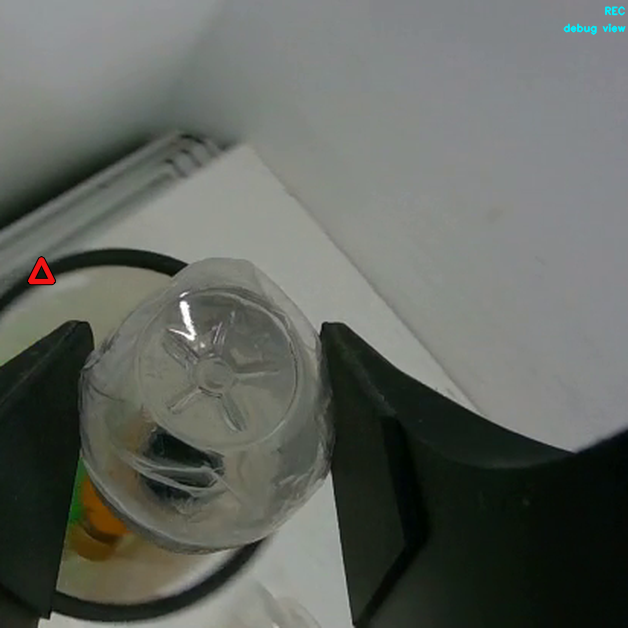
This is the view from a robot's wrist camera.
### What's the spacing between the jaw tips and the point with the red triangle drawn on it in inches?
About 8.2 inches

